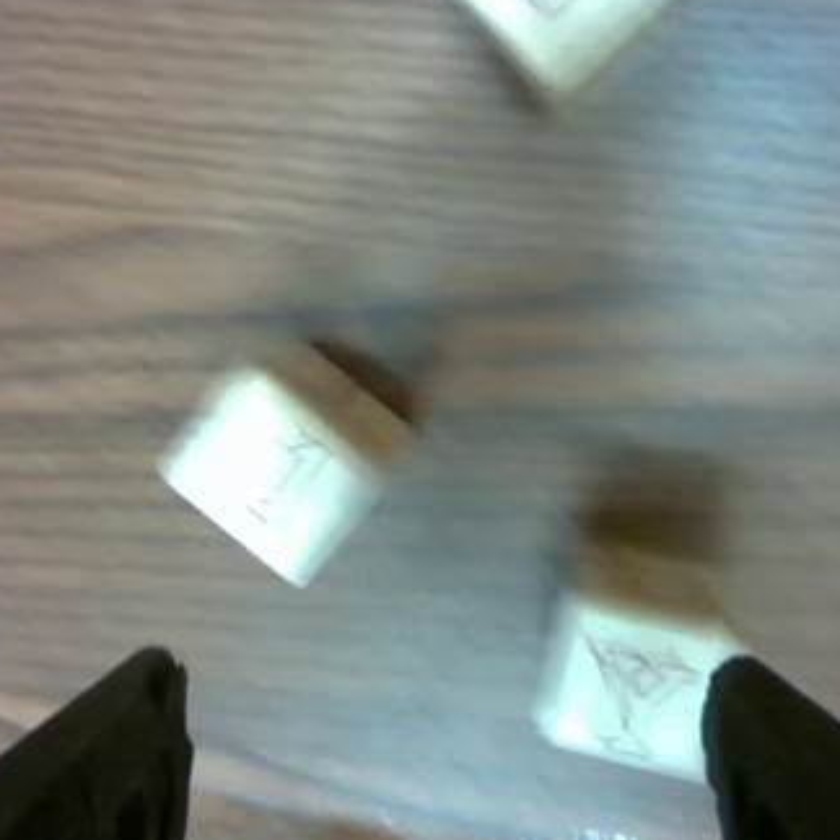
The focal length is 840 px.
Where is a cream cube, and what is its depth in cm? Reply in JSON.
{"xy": [644, 641], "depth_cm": 14.5}
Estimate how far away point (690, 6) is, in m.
0.153
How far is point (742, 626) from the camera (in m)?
0.174
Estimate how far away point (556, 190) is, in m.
0.163
